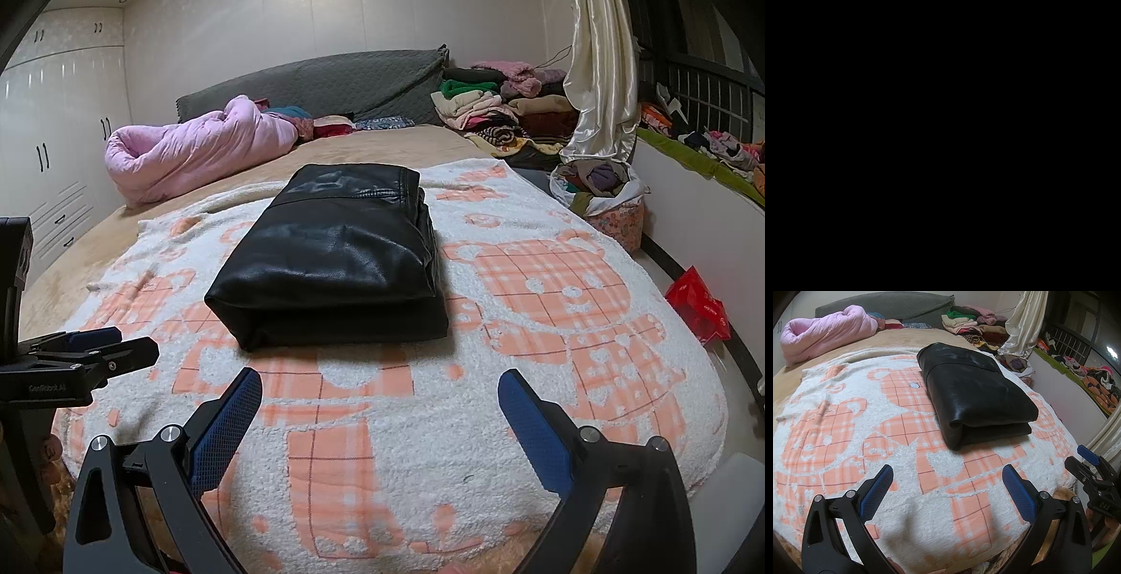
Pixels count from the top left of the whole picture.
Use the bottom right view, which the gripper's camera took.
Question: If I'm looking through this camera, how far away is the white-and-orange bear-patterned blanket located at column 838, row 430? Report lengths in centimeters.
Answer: 19.5 centimeters

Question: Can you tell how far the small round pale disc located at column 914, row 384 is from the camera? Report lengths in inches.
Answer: 13.7 inches

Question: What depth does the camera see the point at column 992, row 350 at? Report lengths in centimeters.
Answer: 150.7 centimeters

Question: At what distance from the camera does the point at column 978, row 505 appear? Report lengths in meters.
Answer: 0.172 meters

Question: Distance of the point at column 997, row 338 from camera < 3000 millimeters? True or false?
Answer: true

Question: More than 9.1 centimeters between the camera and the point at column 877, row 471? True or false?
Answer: true

